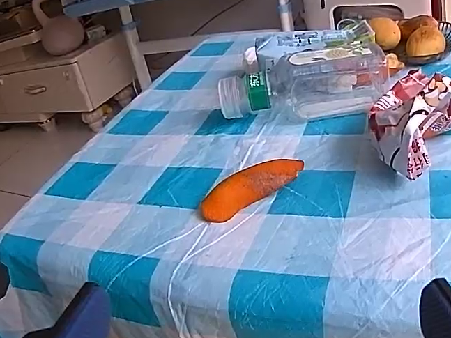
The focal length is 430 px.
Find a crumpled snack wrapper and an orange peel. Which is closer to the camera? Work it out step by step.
Crumpled snack wrapper: pixel (415, 121), depth ≈ 27.0 cm
Orange peel: pixel (253, 189), depth ≈ 30.7 cm
Compare the depths: 27.0 < 30.7
Closer to the camera: crumpled snack wrapper
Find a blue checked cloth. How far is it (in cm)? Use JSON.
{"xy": [335, 264], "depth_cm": 24.0}
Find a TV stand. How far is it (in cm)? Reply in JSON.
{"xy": [21, 83], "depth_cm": 152.7}
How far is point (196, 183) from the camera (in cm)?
34.4
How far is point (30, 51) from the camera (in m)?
1.50
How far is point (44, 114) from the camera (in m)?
1.59
